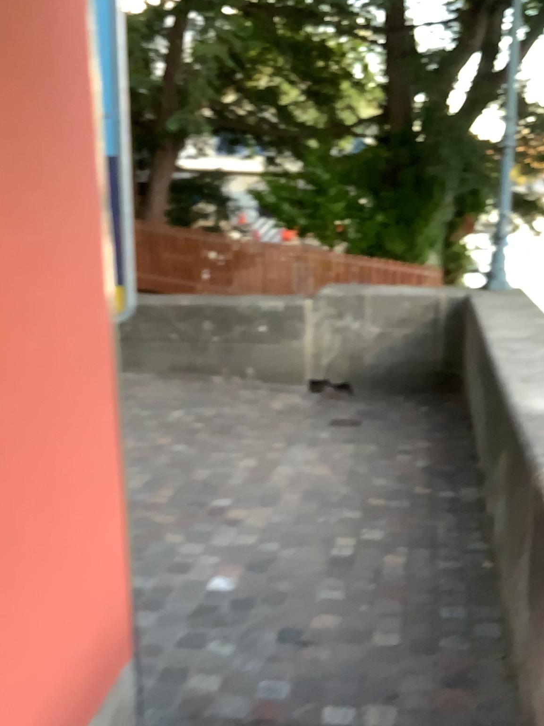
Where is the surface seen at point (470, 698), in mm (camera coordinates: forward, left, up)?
(2191, -568, -959)

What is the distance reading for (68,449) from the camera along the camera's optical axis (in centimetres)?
157

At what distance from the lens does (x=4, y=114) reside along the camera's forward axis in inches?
50.3

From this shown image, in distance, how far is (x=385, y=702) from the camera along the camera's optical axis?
218cm

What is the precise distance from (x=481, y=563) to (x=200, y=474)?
63.3 inches

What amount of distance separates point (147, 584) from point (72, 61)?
1.96m

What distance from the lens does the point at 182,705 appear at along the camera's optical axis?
216 centimetres

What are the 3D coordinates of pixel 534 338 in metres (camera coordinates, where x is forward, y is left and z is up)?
(3.92, -1.33, 0.12)

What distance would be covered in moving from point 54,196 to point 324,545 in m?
2.14

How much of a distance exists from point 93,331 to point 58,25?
2.01ft

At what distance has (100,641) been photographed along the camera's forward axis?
5.77ft

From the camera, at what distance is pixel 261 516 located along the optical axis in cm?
350

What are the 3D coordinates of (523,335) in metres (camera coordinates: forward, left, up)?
(4.05, -1.32, 0.14)

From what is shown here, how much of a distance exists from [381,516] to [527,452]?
1.37 m

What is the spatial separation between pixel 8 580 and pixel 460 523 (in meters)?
2.46

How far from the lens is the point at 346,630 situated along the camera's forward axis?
2545 millimetres

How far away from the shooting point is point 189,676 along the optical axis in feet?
7.50

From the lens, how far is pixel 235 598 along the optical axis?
108 inches
